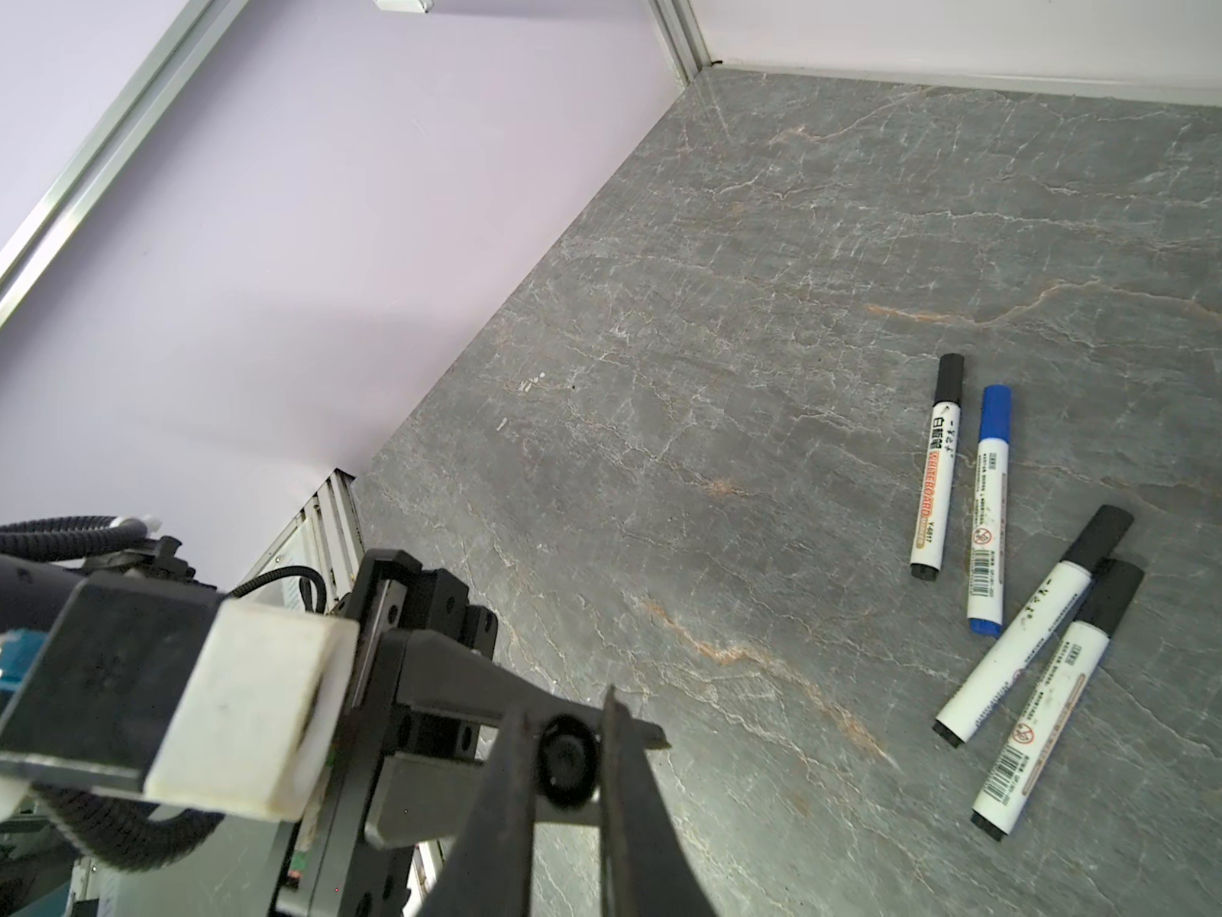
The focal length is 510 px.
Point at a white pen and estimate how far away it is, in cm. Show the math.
Location: (1003, 797)
Edge pixels: (985, 832), (1125, 561)
Size in pixels = √((1125 - 985)² + (832 - 561)²) = 305 px
Physical size ≈ 13.7 cm
Distance = focal length · physical size / size in pixels = 510 · 13.7 / 305 = 22.9 cm
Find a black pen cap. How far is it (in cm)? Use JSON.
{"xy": [952, 364], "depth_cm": 32.8}
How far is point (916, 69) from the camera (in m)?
0.460
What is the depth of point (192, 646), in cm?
8.9
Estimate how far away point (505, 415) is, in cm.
58.6
